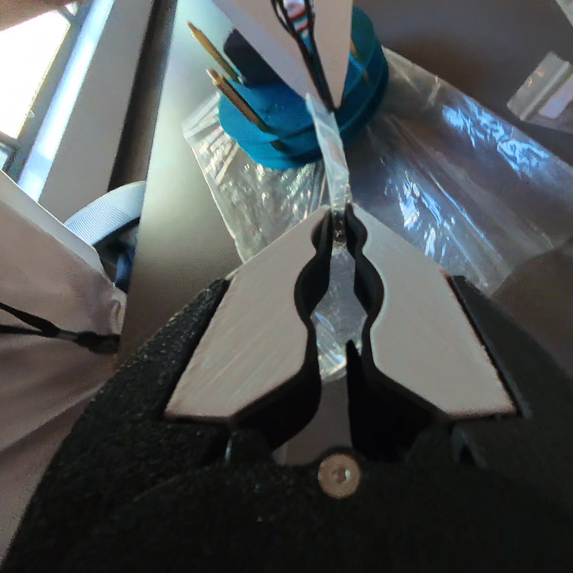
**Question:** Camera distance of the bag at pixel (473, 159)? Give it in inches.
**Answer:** 7.0 in

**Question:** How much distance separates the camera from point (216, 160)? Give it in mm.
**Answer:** 308 mm

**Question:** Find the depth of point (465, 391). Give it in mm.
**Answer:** 65 mm

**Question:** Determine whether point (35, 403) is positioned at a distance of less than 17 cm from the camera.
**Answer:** No

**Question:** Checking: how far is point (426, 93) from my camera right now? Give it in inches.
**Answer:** 8.2 in

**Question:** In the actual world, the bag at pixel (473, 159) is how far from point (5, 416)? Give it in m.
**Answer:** 0.394 m

